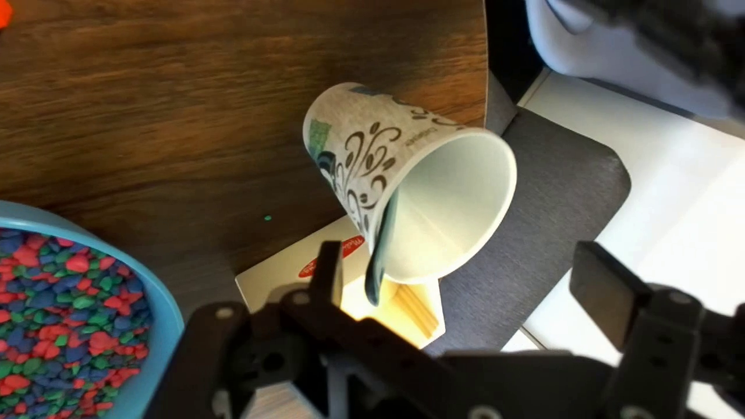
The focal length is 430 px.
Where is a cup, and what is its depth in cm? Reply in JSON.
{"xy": [386, 147], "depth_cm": 19.7}
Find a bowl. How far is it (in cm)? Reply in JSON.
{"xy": [21, 217], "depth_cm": 16.4}
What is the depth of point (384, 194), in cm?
18.5
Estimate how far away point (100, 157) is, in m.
0.220
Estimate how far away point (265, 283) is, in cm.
29.6
